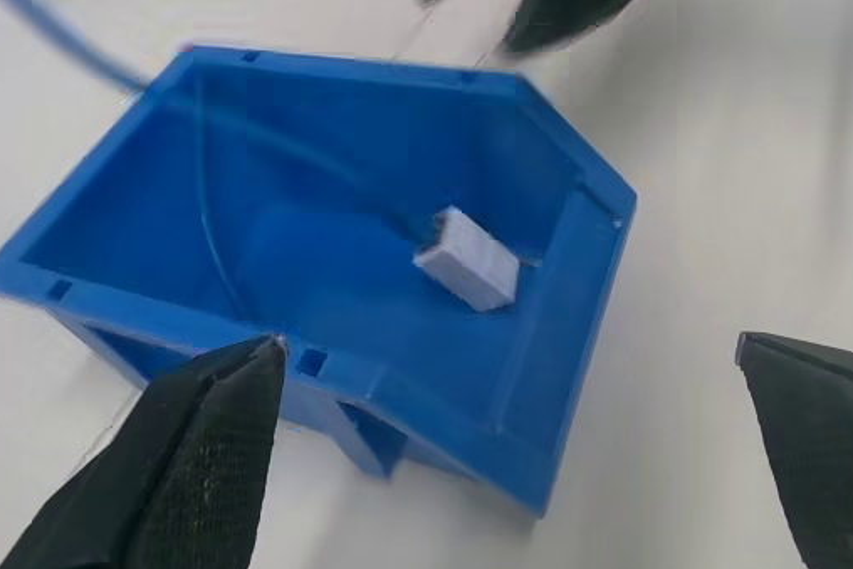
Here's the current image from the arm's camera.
Could you tell me the width of the white coupler @ (467, 257)? Roughly is fine. Reply in plain English. 25 mm
